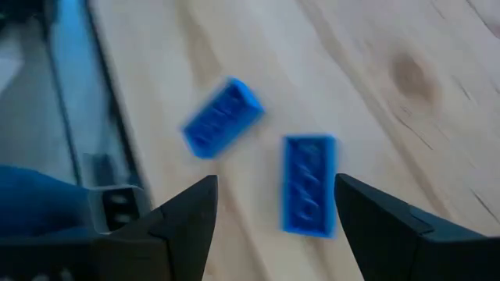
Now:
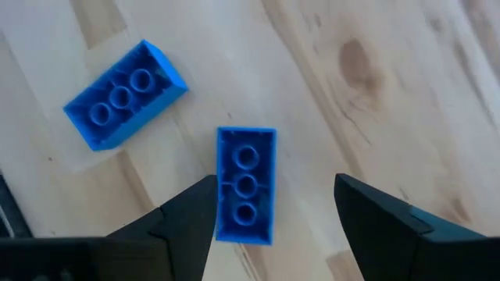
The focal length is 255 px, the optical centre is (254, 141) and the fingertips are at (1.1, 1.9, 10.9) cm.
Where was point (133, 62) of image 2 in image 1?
[227, 94]
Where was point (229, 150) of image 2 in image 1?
[294, 155]
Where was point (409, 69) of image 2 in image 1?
[468, 75]
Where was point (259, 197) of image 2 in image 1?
[320, 194]
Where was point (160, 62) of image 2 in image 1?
[243, 92]
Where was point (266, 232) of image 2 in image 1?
[324, 225]
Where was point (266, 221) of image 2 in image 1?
[323, 216]
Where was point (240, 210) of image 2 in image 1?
[304, 206]
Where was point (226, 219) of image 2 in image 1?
[291, 214]
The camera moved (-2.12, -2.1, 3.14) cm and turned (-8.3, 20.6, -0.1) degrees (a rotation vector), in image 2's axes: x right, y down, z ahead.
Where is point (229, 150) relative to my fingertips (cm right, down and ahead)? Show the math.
Match in image 1: (294, 155)
Lens distortion: small
Corrected for the turn = (294, 155) rotated by (8.3, -20.6, 0.1) degrees = (201, 118)
Disparity in y = 118 - 150 = -32 px
Pixels from centre = 118 - 141 = -23 px
Depth = (focal length · move down - pixels from centre · move ahead) / disparity = (255 · (-2.1) - (-23) · 3.14) / (-32) = (-535.5 - (-72.22)) / (-32) = -463.28 / (-32) = 14.5 cm
Right of the camera = (x - centre x) · depth / focal length = (229 - 254) · 14.5 / 255 = -1.4 cm
Down from the camera = (y - centre y) · depth / focal length = (150 - 141) · 14.5 / 255 = 0.5 cm
From the fingertips = (right, down, depth) - fingertips = (-1.4, 0.5, 14.5) - (1.1, 1.9, 10.9) = (-2.5, -1.4, 3.6) cm
Would the fingertips close on that exact spot? no
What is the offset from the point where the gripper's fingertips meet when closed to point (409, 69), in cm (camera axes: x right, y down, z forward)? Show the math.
Match in image 1: (468, 75)
Lens distortion: small
Corrected for the turn = (468, 75) rotated by (8.3, -20.6, 0.1) degrees = (349, 51)
Disparity in x = 349 - 409 = -60 px
Pixels from centre = 349 - 254 = 95 px
Depth = (focal length · move right - pixels from centre · move ahead) / disparity = (255 · (-2.12) - 95 · 3.14) / (-60) = (-540.6 - 298.3) / (-60) = -838.9 / (-60) = 14.0 cm
Right of the camera = (x - centre x) · depth / focal length = (409 - 254) · 14.0 / 255 = 8.5 cm
Down from the camera = (y - centre y) · depth / focal length = (69 - 141) · 14.0 / 255 = -4.0 cm
From the fingertips = (right, down, depth) - fingertips = (8.5, -4.0, 14.0) - (1.1, 1.9, 10.9) = (7.4, -5.9, 3.1) cm
Would the fingertips close on that exact spot? no
